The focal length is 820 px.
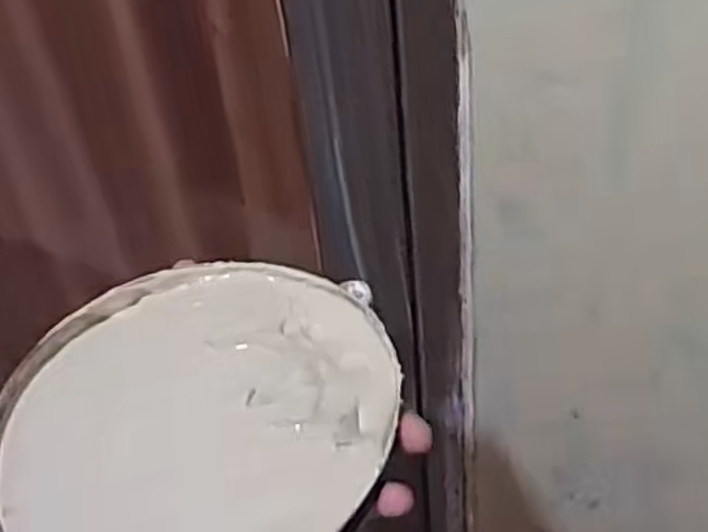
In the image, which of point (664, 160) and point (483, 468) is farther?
point (483, 468)

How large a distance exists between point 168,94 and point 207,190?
11.9 centimetres

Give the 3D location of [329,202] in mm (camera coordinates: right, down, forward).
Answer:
(-14, -41, 529)

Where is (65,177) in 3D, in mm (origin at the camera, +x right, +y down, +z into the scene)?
(-364, -112, 1063)

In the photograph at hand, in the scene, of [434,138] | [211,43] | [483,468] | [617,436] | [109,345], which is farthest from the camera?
[211,43]

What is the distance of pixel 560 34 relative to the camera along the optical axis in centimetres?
37.5

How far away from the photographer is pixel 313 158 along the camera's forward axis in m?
0.509

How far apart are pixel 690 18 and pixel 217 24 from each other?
1.913 ft

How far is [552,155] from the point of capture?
1.356 ft

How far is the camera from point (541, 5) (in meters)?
0.372

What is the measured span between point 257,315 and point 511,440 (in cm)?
28.2

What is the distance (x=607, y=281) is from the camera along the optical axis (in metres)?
0.448

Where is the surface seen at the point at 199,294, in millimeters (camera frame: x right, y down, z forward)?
(-64, 12, 348)

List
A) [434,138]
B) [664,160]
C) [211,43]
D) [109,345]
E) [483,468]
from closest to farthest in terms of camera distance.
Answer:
1. [109,345]
2. [664,160]
3. [434,138]
4. [483,468]
5. [211,43]

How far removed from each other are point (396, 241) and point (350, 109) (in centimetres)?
9.2

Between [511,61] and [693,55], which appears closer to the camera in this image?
[693,55]

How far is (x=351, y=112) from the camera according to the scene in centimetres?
47.5

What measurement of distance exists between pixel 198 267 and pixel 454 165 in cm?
16.5

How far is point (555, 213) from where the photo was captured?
17.05 inches

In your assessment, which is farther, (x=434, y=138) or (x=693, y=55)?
(x=434, y=138)

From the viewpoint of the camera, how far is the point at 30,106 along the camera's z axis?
39.53 inches

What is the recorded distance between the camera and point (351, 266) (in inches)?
21.63

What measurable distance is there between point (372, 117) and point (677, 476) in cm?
29.1
